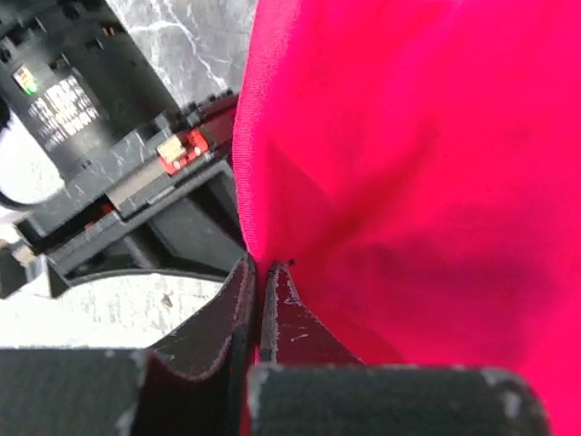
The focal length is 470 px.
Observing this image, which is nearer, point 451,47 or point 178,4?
point 451,47

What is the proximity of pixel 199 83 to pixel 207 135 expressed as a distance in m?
0.170

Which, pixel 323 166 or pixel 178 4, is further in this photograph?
pixel 178 4

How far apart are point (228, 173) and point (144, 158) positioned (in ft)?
0.097

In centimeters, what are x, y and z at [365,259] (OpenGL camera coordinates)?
(3.1, -1.7, -19.5)

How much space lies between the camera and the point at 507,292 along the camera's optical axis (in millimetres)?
182

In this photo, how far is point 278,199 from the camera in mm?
152

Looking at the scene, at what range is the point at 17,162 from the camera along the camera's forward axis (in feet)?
1.683

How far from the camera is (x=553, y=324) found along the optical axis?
6.86 inches

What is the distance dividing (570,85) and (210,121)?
132 millimetres

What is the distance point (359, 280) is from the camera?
0.639 feet

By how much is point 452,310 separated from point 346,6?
0.124 metres

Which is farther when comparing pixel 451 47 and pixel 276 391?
pixel 451 47

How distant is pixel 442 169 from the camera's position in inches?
7.41

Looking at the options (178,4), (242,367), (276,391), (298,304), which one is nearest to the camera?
(276,391)

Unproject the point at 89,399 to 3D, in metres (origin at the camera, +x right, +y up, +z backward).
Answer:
(-0.014, -0.012, -0.032)

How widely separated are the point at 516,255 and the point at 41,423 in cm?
18.1

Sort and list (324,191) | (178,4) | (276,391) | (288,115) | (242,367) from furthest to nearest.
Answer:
1. (178,4)
2. (324,191)
3. (288,115)
4. (242,367)
5. (276,391)

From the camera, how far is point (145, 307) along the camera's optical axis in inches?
13.80

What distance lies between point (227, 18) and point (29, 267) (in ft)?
0.625

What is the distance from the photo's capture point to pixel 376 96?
18.5 centimetres

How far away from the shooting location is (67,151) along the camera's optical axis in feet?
0.580

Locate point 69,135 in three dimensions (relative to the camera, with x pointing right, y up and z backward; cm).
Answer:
(-8.2, 3.1, -17.4)
